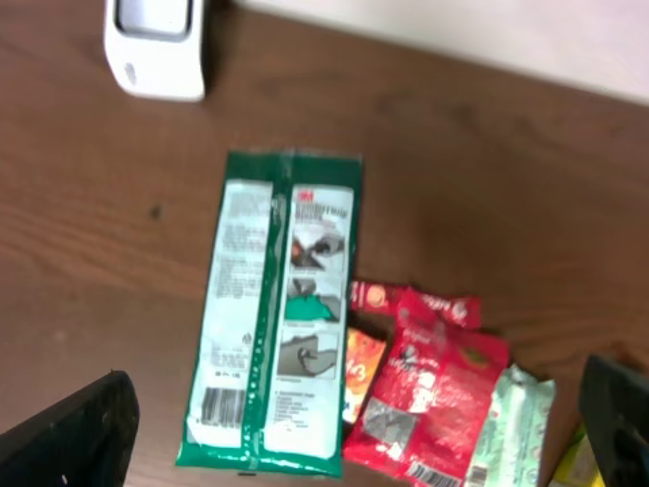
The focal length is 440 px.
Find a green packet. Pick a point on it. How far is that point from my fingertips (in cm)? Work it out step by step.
Where the fingertips would meet: pixel (346, 402), depth ~ 9.5 cm
Green packet: pixel (262, 421), depth ~ 36.6 cm
Ahead = object depth - fingertip depth = 36.6 - 9.5 = 27.1 cm
Right of the fingertips ~ -7.1 cm
Down from the fingertips ~ 11.5 cm
Distance = sqrt(ahead**2 + right**2 + down**2) = sqrt(27.1**2 + (-7.1)**2 + 11.5**2) = 30.3 cm
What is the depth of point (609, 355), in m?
0.447
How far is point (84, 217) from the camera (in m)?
0.420
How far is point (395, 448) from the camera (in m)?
0.362
